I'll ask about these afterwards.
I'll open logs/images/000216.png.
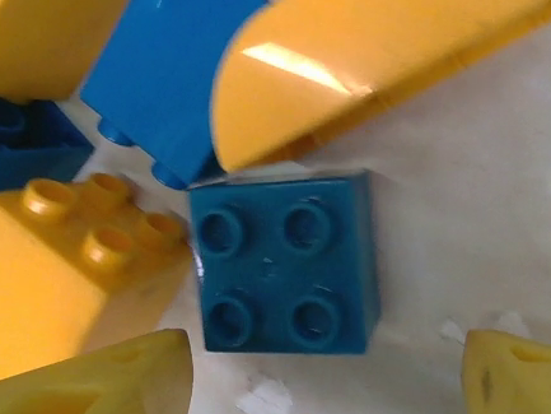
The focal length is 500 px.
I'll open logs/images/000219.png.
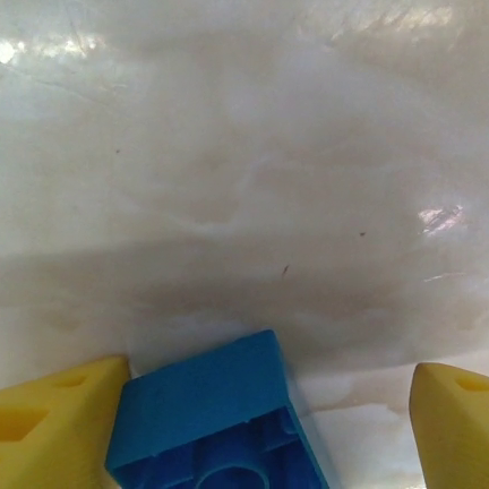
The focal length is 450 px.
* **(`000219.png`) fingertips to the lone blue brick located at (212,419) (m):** 0.021
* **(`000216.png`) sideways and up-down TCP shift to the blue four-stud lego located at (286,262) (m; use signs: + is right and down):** [-0.007, -0.018]
